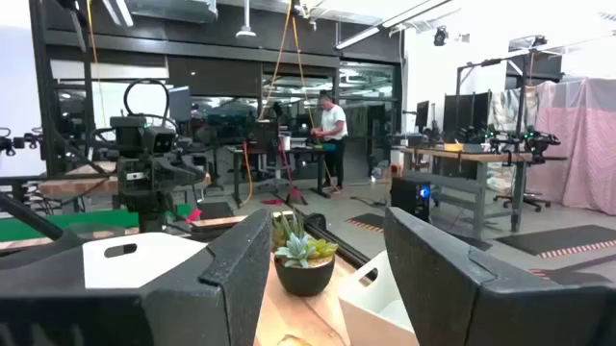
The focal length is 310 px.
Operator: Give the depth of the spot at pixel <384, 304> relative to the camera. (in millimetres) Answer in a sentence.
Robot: The spot at pixel <384, 304> appears at a camera distance of 448 millimetres.
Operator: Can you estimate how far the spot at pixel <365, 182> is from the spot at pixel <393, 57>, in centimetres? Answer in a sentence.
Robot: The Euclidean distance from the spot at pixel <393, 57> to the spot at pixel <365, 182> measures 209.5 centimetres.
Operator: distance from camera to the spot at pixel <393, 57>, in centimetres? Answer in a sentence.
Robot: The distance from the camera to the spot at pixel <393, 57> is 510.5 centimetres.
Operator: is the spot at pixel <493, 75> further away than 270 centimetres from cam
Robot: Yes.
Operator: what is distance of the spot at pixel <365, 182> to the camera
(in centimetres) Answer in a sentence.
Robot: From where the picture was taken, the spot at pixel <365, 182> is about 521.7 centimetres away.
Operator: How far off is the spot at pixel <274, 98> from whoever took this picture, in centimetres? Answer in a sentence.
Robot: The depth of the spot at pixel <274, 98> is 458.7 centimetres.
